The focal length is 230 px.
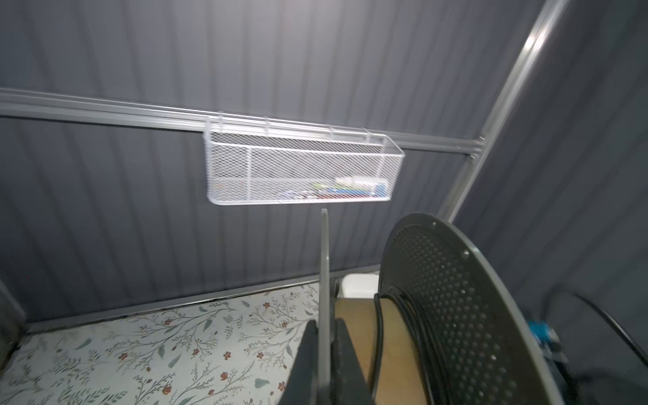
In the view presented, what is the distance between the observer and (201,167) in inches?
18.98

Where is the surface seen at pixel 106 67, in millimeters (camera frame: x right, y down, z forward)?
(-342, -199, 357)

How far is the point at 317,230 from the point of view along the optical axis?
0.692 metres

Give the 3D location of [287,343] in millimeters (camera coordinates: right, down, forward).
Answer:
(-93, 331, 572)

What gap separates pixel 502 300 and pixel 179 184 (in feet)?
1.820

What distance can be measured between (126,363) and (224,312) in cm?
20.3

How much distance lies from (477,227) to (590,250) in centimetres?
26.2

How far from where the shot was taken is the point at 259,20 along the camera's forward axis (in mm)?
389

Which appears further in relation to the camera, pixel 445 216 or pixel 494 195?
pixel 445 216

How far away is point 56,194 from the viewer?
1.375ft

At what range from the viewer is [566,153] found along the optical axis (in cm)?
54.7

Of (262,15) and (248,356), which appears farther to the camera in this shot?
(248,356)

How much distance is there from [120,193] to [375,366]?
0.560 metres

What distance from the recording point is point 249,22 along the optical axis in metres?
0.386

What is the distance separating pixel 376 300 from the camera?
0.136m

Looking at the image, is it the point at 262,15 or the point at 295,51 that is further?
the point at 295,51

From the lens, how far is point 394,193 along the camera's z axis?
2.369 ft

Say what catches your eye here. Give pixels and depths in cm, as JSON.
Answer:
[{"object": "perforated flange", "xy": [466, 311], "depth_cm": 9.7}]
